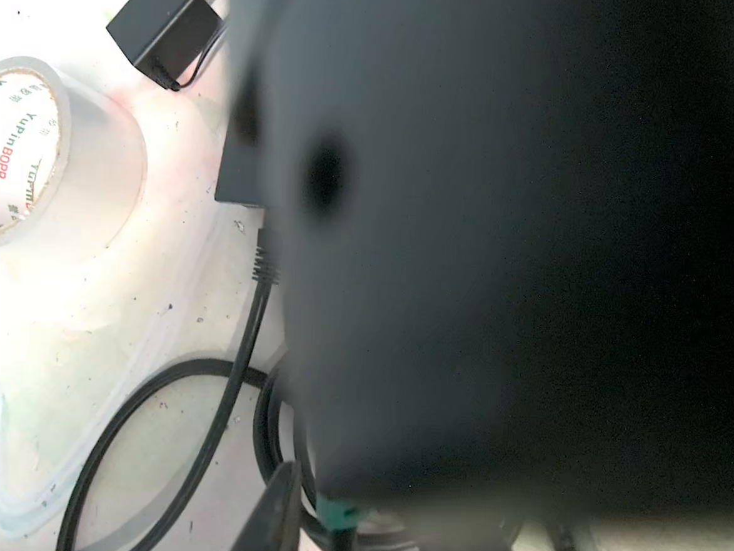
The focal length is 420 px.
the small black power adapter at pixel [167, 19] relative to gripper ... left 97 mm, up 81 mm, forward 172 mm
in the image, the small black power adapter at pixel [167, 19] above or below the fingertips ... above
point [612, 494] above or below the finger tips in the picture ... below
